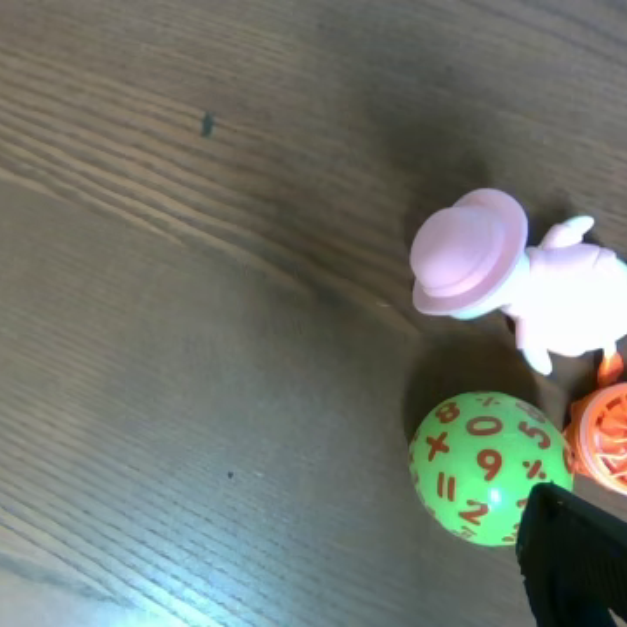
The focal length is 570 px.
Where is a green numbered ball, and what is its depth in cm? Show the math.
Location: (486, 443)
Edge pixels: (432, 514), (541, 411)
Apparent span = √((541 - 432)² + (514 - 411)²) = 150 px
Physical span ≈ 6.3 cm
Depth = focal length · physical span / apparent span = 570 · 6.3 / 150 = 23.9 cm
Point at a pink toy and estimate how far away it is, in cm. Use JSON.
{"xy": [568, 289], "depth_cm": 25.8}
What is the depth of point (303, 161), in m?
0.32
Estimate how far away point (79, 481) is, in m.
0.30
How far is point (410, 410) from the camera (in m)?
0.29
